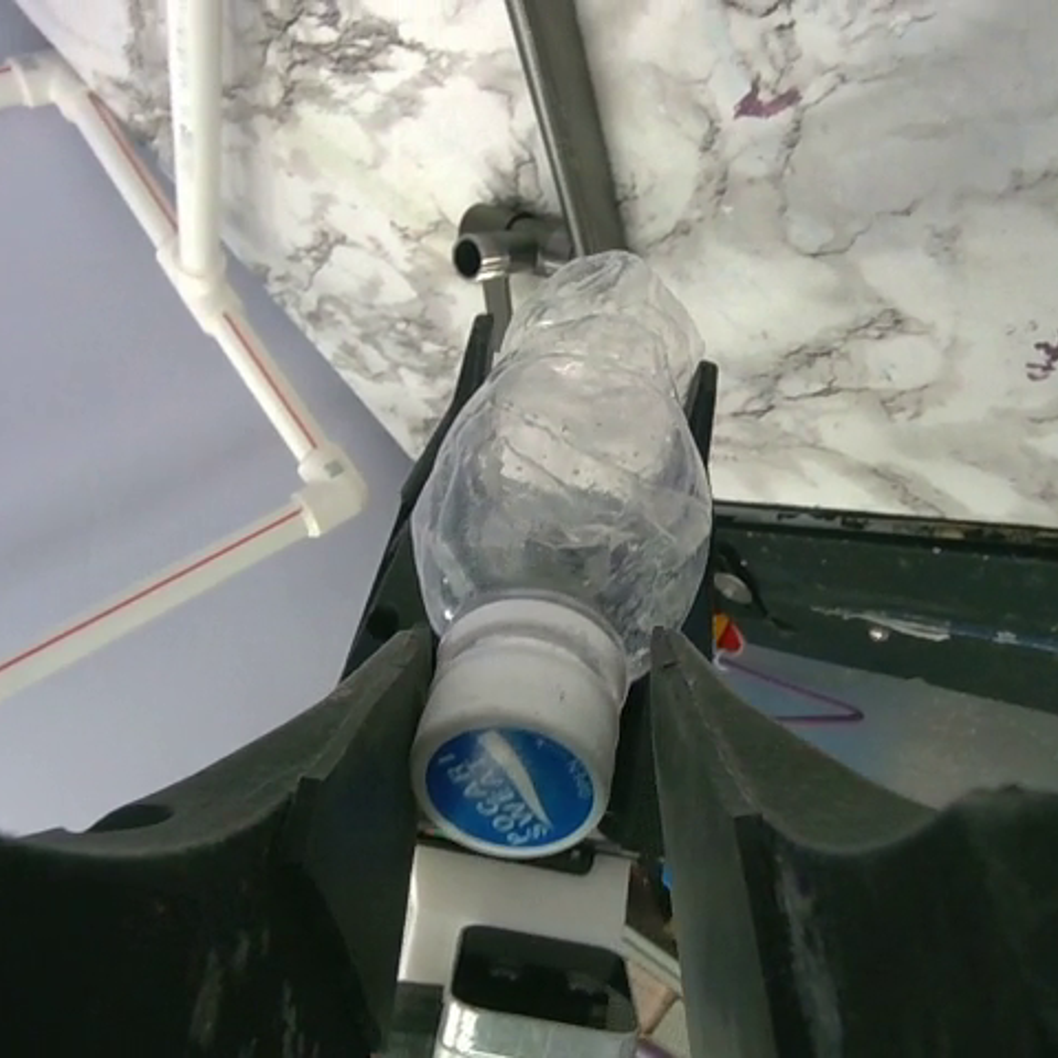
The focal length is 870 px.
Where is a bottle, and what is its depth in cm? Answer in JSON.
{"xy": [563, 512], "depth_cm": 15.4}
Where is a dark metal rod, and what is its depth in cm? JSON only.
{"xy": [567, 133], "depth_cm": 33.6}
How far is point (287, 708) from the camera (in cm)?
76.8
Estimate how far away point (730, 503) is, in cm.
51.5
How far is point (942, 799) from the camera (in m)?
0.649
